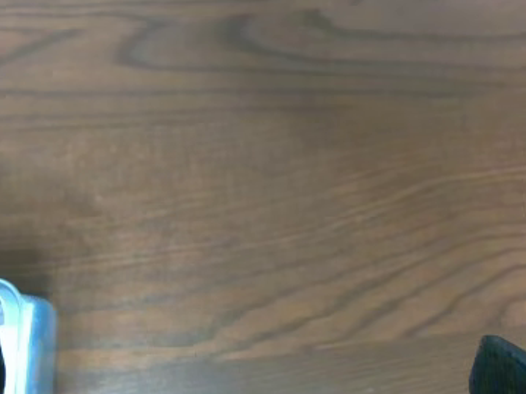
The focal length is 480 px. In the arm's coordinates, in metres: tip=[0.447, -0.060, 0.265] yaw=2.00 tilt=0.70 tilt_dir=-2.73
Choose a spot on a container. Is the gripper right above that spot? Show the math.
Container: at (27, 321)
Going straight down, the gripper lands at: (231, 339)
Gap right in the image ≈ -0.135 m
Gap up in the image ≈ 0.011 m
Image right, in the arm's axes = (cos(yaw), sin(yaw)) = (cos(2.00), sin(2.00)) = (-0.416, 0.909)
Image up, in the arm's axes = (-sin(yaw), cos(yaw)) = (-0.909, -0.416)
Move = gap right × image right + gap up × image up = -0.135 × (-0.416, 0.909) + 0.011 × (-0.909, -0.416) = (0.046, -0.127) m
New position = tip + move = (0.447, -0.060) + (0.046, -0.127) = (0.493, -0.187) m
Distance to move = √(0.046² + (-0.127)²) = 0.135 m
Lined up (within 0.02 m)? 0.135 ≥ 0.02, so no
